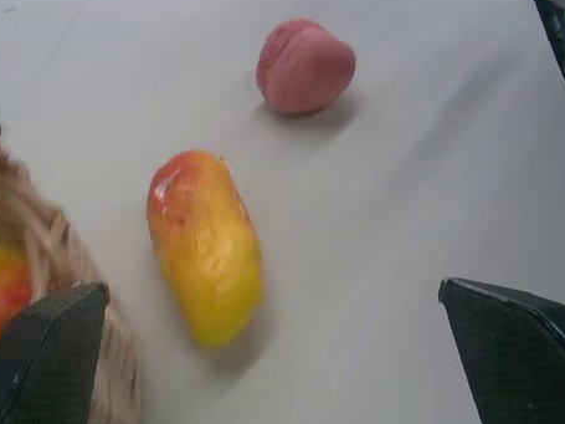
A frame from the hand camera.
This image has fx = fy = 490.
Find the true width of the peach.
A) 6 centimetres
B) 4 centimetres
A
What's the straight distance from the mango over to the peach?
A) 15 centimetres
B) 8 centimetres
A
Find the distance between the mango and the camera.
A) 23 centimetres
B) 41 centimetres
A
